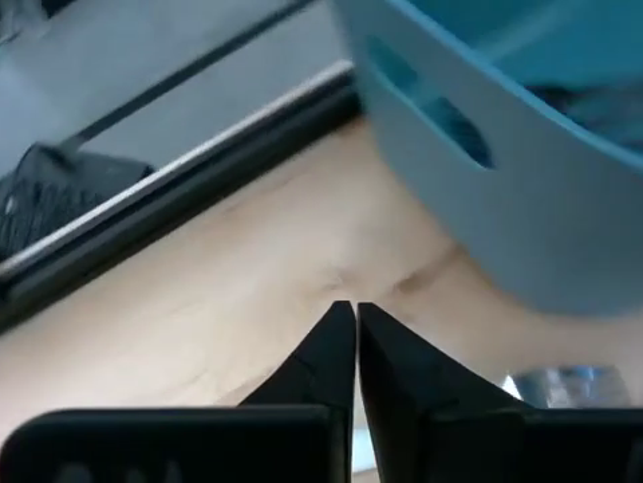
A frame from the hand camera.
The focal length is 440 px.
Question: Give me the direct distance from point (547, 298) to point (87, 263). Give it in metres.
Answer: about 0.213 m

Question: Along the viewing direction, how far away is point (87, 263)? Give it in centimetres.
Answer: about 21.9 cm

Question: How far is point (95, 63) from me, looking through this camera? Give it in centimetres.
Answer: about 171.6 cm

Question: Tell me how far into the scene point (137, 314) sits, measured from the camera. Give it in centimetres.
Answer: about 21.0 cm

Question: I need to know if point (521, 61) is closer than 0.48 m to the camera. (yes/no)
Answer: yes

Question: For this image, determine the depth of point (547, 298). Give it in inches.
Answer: about 6.5 in

